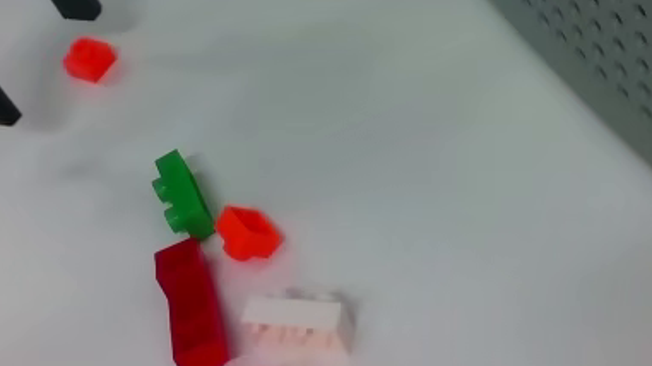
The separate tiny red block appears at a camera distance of 42.4cm.
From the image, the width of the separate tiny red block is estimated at 1.9cm.
